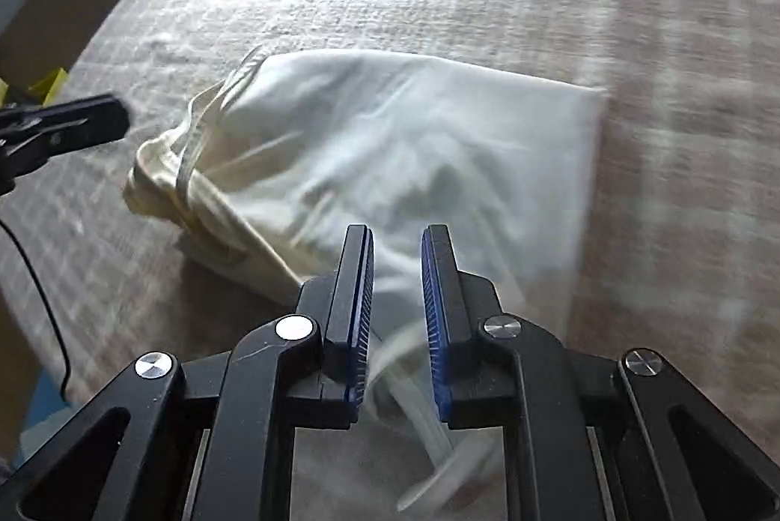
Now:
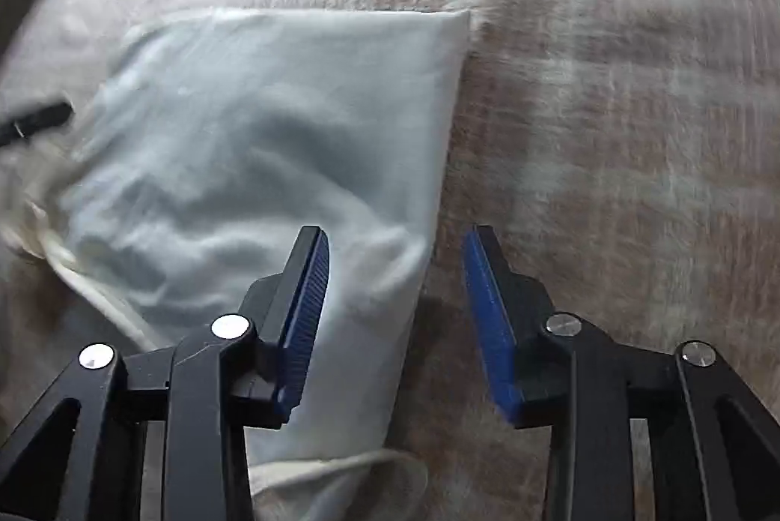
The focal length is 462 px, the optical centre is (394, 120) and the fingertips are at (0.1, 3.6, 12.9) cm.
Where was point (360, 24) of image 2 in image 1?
[518, 87]
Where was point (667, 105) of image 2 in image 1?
[730, 164]
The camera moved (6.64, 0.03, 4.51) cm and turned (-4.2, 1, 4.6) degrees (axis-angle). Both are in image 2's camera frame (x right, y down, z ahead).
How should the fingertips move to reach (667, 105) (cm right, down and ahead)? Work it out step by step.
In image 1: (730, 164)
Lens distortion: too large to triangulate
Depth ~ 13.1 cm
Right of the camera ~ 8.9 cm
Down from the camera ~ -0.5 cm
From the fingertips = (right, down, depth) - fingertips = (8.9, -0.5, 13.1) - (0.1, 3.6, 12.9) = (8.8, -4.1, 0.2) cm
Between the fingers? no
